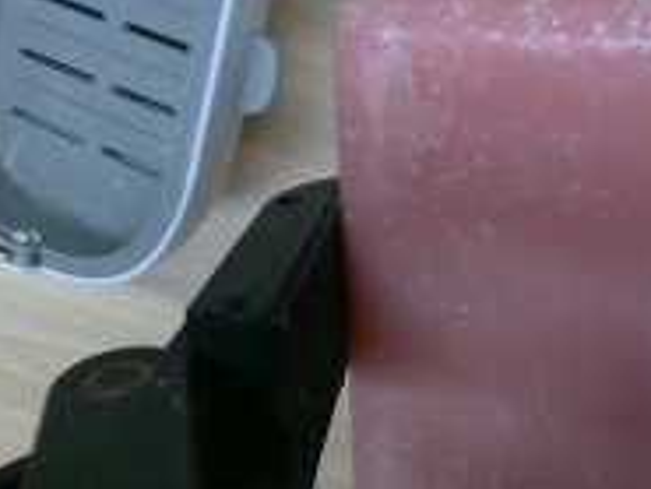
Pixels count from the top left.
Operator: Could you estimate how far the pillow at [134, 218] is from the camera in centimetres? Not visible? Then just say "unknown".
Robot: unknown
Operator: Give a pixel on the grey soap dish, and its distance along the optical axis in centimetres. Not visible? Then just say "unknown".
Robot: [89, 15], 21 cm
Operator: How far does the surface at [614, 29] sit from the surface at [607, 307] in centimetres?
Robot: 3
